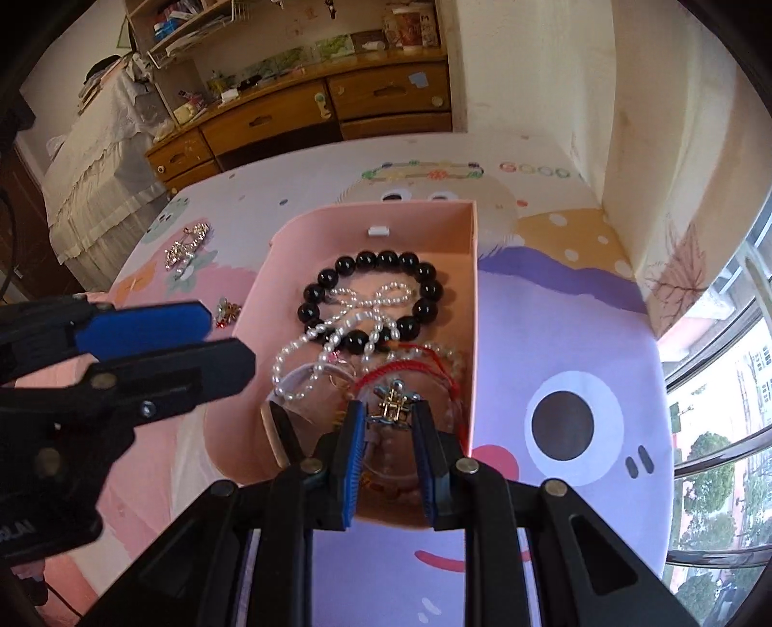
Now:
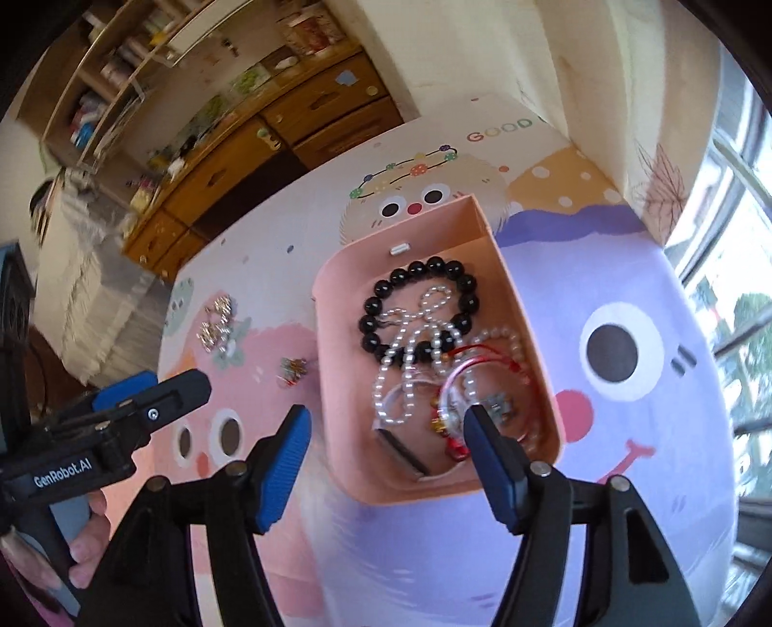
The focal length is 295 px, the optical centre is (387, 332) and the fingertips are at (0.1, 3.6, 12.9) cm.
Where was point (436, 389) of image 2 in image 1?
[351, 385]
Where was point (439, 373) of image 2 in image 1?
[362, 370]
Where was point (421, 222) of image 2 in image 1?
[411, 210]
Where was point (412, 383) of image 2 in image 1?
[324, 367]
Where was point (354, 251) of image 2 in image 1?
[332, 215]
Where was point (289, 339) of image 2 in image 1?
[239, 283]
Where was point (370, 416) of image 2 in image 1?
[269, 385]
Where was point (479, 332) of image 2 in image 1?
[422, 343]
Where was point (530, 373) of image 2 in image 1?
[460, 408]
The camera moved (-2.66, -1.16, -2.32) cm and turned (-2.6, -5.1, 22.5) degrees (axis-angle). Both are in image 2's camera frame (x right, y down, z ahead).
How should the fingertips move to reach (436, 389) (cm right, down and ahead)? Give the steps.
Match in image 1: (351, 385)
Lens distortion: small
Corrected for the turn = (351, 385) rotated by (2.6, 5.1, -22.5) degrees = (397, 376)
Disparity in x = 397 - 436 = -39 px
Pixels from centre = 397 - 387 = 10 px
Depth = (focal length · move right - pixels from centre · move ahead) / disparity = (295 · (-2.66) - 10 · (-2.32)) / (-39) = (-784.7 - (-23.2)) / (-39) = -761.5 / (-39) = 19.5 cm
Right of the camera ≈ 3.4 cm
Down from the camera ≈ 3.9 cm
From the fingertips = (right, down, depth) - fingertips = (3.4, 3.9, 19.5) - (0.1, 3.6, 12.9) = (3.3, 0.3, 6.6) cm
Between the fingers? no
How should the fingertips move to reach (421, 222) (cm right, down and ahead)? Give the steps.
Match in image 1: (411, 210)
Lens distortion: too large to triangulate
Depth ≈ 19.8 cm
Right of the camera ≈ 2.5 cm
Down from the camera ≈ -7.8 cm
From the fingertips = (right, down, depth) - fingertips = (2.5, -7.8, 19.8) - (0.1, 3.6, 12.9) = (2.4, -11.4, 6.9) cm
Between the fingers? no
